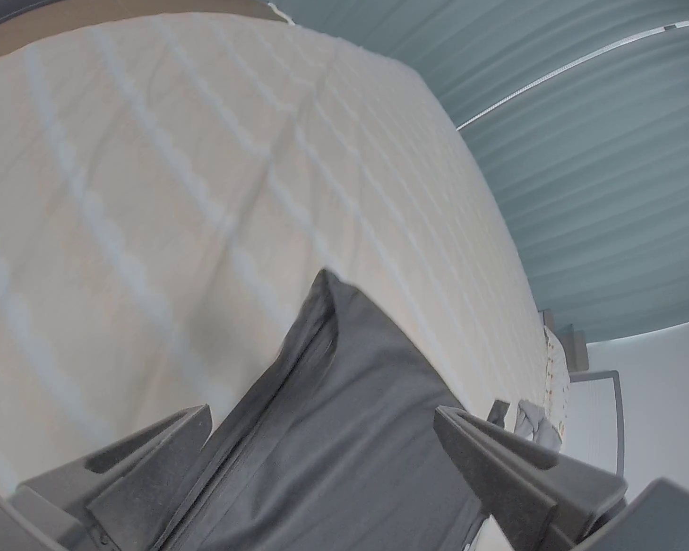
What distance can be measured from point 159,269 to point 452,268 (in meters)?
0.427

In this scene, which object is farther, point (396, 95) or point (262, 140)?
point (396, 95)

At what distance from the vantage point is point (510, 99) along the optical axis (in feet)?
3.089

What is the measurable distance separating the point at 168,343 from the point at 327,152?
0.864ft

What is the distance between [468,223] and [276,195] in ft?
1.701

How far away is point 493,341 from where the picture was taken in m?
0.501

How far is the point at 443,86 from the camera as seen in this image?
3.480 ft

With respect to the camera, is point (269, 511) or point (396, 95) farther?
point (396, 95)

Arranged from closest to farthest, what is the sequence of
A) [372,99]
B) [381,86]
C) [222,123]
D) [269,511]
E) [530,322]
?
[269,511]
[222,123]
[372,99]
[381,86]
[530,322]

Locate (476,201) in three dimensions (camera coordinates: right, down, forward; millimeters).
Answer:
(421, -239, 723)

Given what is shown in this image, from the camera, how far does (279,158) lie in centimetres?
22.8

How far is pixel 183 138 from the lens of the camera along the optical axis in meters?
0.165

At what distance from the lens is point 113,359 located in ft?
0.330

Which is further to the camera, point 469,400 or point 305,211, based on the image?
point 469,400

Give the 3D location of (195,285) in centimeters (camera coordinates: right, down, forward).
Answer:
(-10.0, 0.5, 14.7)

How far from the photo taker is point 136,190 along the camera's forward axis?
133 millimetres

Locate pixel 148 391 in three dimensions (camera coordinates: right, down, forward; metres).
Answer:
(-0.116, 0.068, 0.109)

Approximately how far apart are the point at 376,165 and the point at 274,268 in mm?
248

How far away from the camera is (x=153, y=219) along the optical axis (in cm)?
13.8

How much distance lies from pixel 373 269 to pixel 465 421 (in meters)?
0.210

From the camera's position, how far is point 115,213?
0.394ft

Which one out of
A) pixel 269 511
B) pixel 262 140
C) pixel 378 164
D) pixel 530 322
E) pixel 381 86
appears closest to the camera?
pixel 269 511

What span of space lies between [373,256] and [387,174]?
0.522ft
